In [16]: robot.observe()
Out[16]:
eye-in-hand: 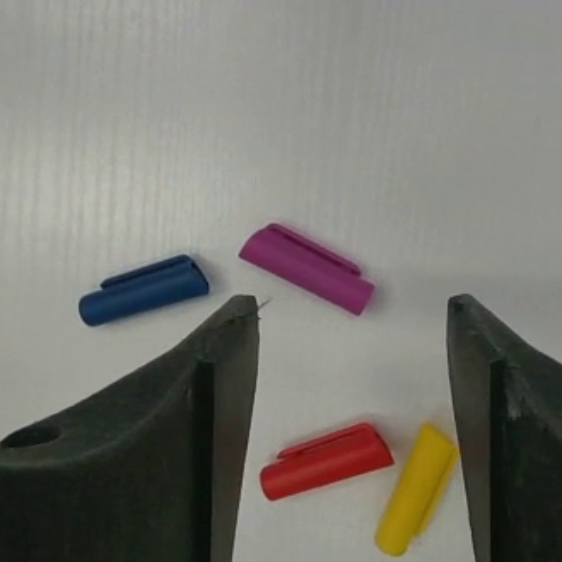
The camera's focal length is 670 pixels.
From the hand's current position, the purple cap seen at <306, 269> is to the left.
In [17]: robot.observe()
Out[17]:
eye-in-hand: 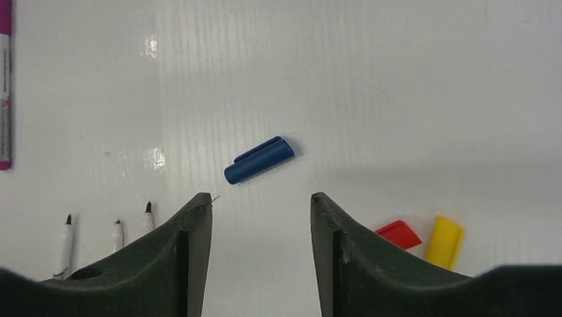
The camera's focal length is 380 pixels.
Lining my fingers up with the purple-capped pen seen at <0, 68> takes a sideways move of 19.0 cm to the left.
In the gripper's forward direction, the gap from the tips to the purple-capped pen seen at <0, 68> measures 14.3 cm.
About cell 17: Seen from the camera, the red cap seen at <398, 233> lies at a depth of 19.2 cm.
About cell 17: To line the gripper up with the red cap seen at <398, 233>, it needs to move 6.9 cm to the right.
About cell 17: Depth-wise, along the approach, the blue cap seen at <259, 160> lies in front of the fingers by 5.1 cm.
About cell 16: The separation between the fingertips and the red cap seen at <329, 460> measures 7.8 cm.
